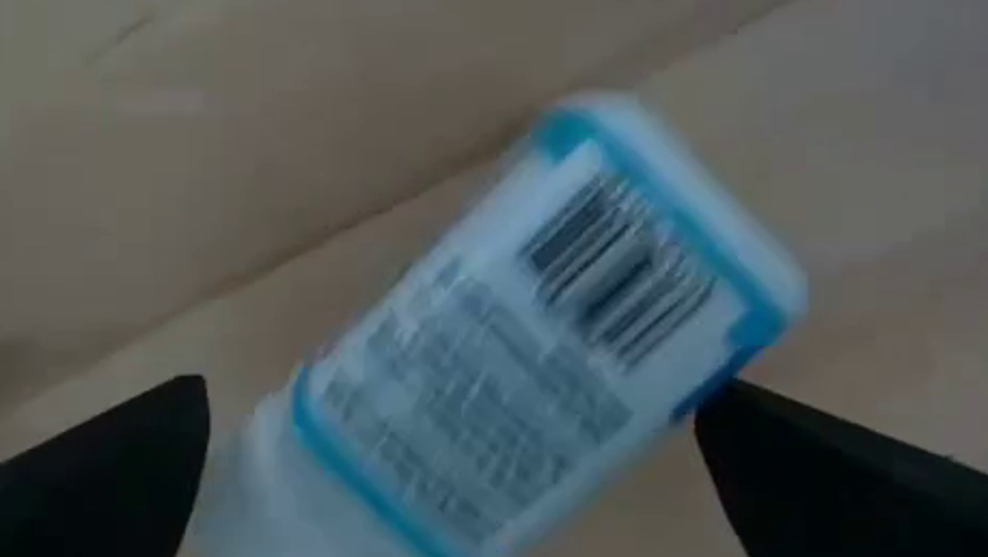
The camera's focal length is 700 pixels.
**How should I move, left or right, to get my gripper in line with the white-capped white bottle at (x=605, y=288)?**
right

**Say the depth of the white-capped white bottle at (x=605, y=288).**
about 3.1 inches

